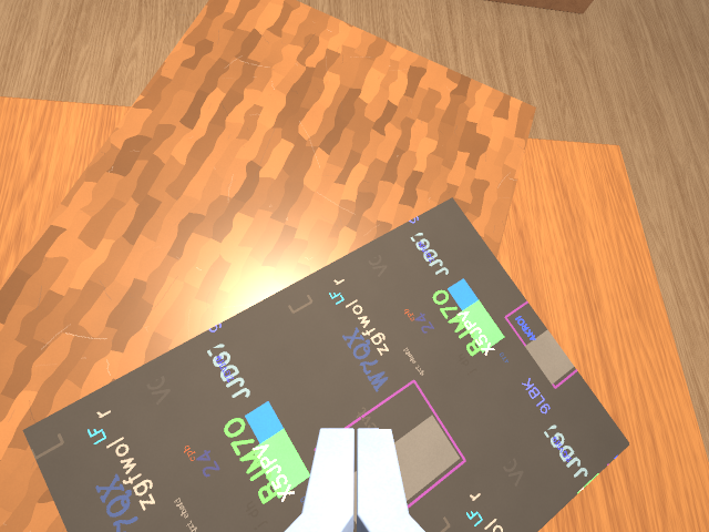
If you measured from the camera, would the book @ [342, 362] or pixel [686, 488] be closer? the book @ [342, 362]
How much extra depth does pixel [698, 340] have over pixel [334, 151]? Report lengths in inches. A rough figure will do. 34 inches
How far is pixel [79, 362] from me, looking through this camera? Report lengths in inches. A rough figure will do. 9 inches
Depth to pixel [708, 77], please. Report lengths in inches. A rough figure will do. 59 inches
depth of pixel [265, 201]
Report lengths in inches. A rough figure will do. 11 inches
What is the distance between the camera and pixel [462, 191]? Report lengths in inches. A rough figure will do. 12 inches
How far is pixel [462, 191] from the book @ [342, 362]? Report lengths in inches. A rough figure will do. 6 inches
